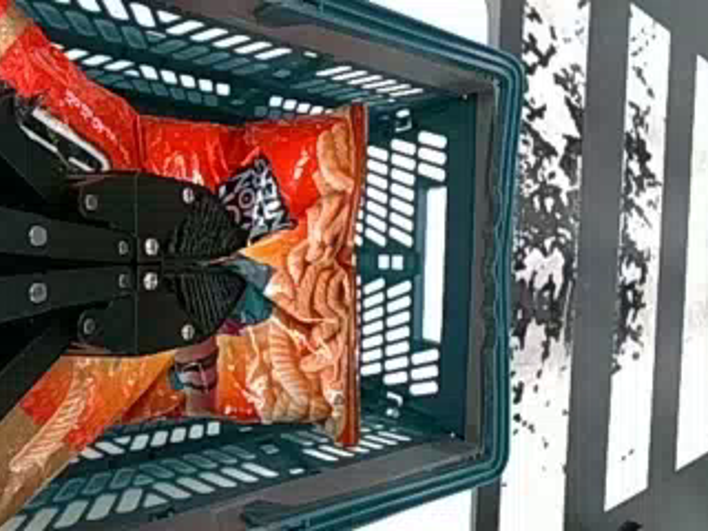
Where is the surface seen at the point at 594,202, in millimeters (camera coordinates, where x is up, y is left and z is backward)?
(260, -986, -1884)

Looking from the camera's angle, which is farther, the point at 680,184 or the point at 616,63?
the point at 680,184

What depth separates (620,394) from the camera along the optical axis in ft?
6.778

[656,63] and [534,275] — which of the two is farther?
[656,63]

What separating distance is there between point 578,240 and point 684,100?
1215mm

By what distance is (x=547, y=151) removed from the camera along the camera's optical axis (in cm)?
169.8

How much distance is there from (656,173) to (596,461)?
4.496 ft

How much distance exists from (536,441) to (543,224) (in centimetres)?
80.8

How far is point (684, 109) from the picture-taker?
2324 mm

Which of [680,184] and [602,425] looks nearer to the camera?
[602,425]

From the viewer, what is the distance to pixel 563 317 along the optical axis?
179.8 centimetres

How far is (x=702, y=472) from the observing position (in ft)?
8.670

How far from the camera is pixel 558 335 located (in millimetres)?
1783

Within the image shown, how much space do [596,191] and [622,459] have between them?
1.248 meters

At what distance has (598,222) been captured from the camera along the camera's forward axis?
6.268 feet

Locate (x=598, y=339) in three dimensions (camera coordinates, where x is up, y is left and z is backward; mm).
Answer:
(-314, -1037, -1946)

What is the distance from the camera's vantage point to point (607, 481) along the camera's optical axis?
2038mm
